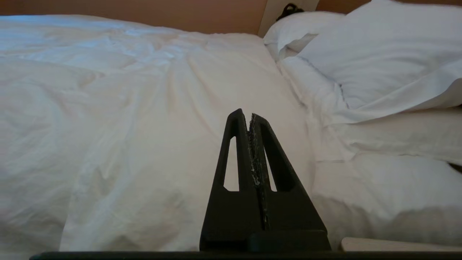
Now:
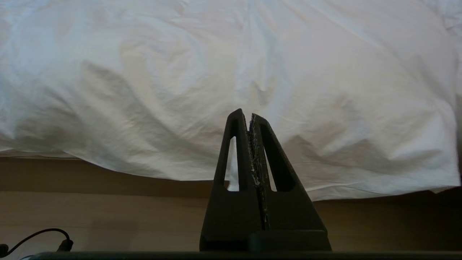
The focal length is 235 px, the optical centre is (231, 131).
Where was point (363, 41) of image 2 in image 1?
[216, 136]
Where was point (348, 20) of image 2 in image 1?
[214, 113]
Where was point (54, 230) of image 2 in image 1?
out of view
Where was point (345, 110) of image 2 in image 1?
[178, 210]
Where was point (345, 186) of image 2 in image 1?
out of view
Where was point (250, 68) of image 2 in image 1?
[102, 152]
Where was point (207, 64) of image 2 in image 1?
[60, 143]
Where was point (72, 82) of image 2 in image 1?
out of view
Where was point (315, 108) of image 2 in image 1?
[146, 205]
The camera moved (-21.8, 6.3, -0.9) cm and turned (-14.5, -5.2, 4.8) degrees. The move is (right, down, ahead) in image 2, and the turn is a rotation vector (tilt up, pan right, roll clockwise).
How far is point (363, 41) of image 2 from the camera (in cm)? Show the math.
Same point in image 1: (216, 136)
Lens distortion: small
With the camera's turn undone = (216, 136) rotated by (14.5, 5.2, -4.8) degrees = (235, 76)
Disparity in x = 235 - 363 = -128 px
Pixels from centre = 235 - 231 = 4 px
Depth = (focal length · move right - pixels from centre · move ahead) / disparity = (235 · (-21.8) - 4 · (-0.9)) / (-128) = (-5123 - (-3.6)) / (-128) = -5119.4 / (-128) = 40.0 cm
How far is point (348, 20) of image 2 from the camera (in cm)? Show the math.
Same point in image 1: (214, 113)
Lens distortion: small
With the camera's turn undone = (214, 113) rotated by (14.5, 5.2, -4.8) degrees = (231, 51)
Disparity in x = 231 - 348 = -117 px
Pixels from centre = 231 - 231 = 0 px
Depth = (focal length · move right - pixels from centre · move ahead) / disparity = (235 · (-21.8) - 0 · (-0.9)) / (-117) = (-5123 - 0) / (-117) = -5123 / (-117) = 43.8 cm
